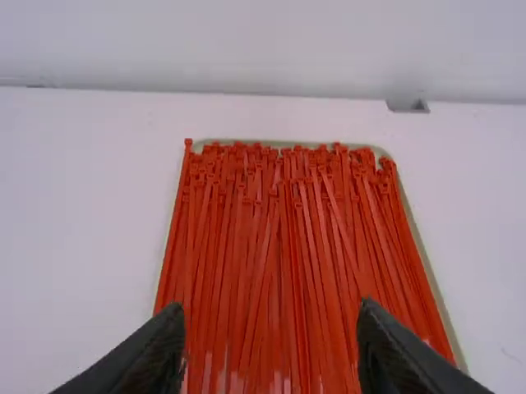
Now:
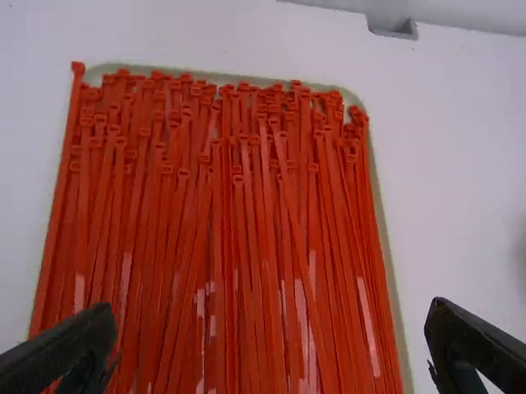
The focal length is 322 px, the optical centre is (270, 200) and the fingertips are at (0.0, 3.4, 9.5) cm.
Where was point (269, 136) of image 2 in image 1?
[319, 178]
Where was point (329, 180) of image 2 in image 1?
[369, 206]
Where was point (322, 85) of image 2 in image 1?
[357, 144]
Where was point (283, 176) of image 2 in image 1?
[332, 204]
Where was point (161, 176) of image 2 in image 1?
[243, 204]
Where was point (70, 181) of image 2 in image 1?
[182, 208]
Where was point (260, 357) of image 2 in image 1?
[323, 325]
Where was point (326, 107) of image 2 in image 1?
[361, 158]
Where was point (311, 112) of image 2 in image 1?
[350, 162]
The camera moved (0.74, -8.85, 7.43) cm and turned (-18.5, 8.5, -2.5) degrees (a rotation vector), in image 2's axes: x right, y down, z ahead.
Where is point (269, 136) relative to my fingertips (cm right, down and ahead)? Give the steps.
Same point in image 1: (319, 178)
Lens distortion: small
Without the rotation = (319, 178) rotated by (18.5, -8.5, 2.5) degrees = (276, 69)
Shift in y = 69 − 136 = -67 px
Pixels from centre = 69 − 200 = -131 px
Depth = (focal length × move down − pixels from centre × move ahead) / shift = (322 × (-8.85) − (-131) × 7.43) / (-67) = (-2849.7 − (-973.33)) / (-67) = -1876.37 / (-67) = 28.0 cm
Right of the camera = (x − centre x) × depth / focal length = (269 − 270) × 28.0 / 322 = -0.1 cm
Down from the camera = (y − centre y) × depth / focal length = (136 − 200) × 28.0 / 322 = -5.6 cm
From the fingertips = (right, down, depth) − fingertips = (-0.1, -5.6, 28.0) − (0.0, 3.4, 9.5) = (-0.1, -9.0, 18.5) cm
Between the fingers? no
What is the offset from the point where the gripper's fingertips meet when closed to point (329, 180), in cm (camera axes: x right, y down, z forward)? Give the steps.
Same point in image 1: (369, 206)
Lens distortion: small
Without the rotation = (369, 206) rotated by (18.5, -8.5, 2.5) degrees = (323, 104)
Shift in y = 104 − 180 = -76 px
Pixels from centre = 104 − 200 = -96 px
Depth = (focal length × move down − pixels from centre × move ahead) / shift = (322 × (-8.85) − (-96) × 7.43) / (-76) = (-2849.7 − (-713.28)) / (-76) = -2136.42 / (-76) = 28.1 cm
Right of the camera = (x − centre x) × depth / focal length = (329 − 270) × 28.1 / 322 = 5.1 cm
Down from the camera = (y − centre y) × depth / focal length = (180 − 200) × 28.1 / 322 = -1.7 cm
From the fingertips = (right, down, depth) − fingertips = (5.1, -1.7, 28.1) − (0.0, 3.4, 9.5) = (5.1, -5.1, 18.6) cm
Between the fingers? no
